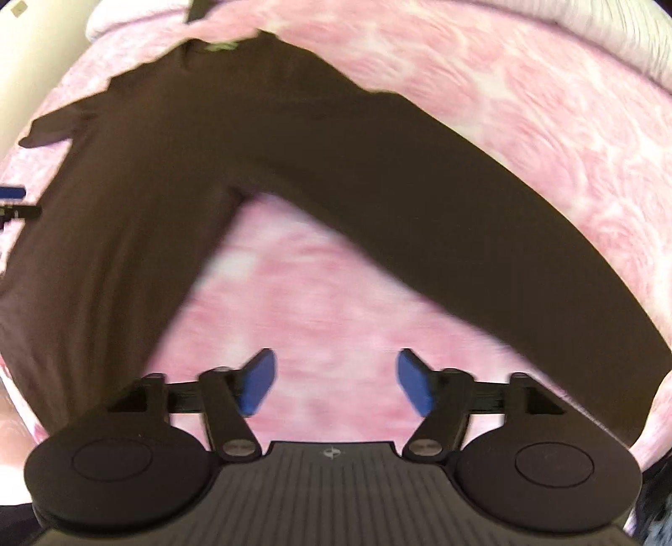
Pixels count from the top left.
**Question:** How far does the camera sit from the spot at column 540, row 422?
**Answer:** Around 6 cm.

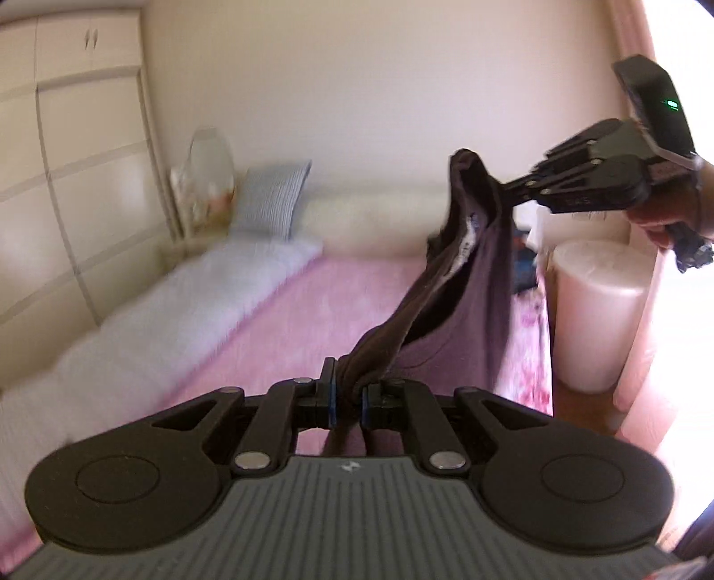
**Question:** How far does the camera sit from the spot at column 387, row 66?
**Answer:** Around 120 cm.

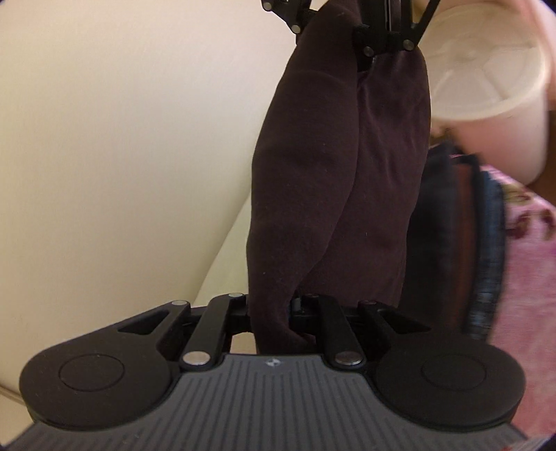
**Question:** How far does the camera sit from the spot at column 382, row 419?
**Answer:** Around 4 cm.

